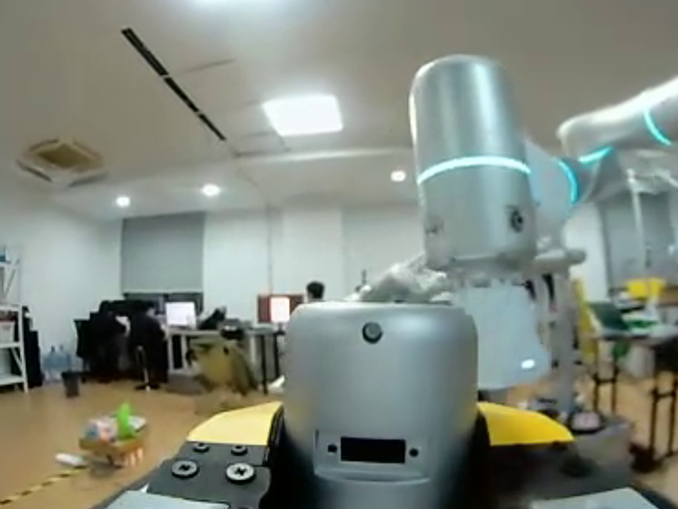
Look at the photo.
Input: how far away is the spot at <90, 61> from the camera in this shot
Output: 6.6 feet, roughly.
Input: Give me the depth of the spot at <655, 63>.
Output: Estimated at 6.3 feet.
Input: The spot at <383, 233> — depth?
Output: The camera is 16.0 feet from the spot at <383, 233>.
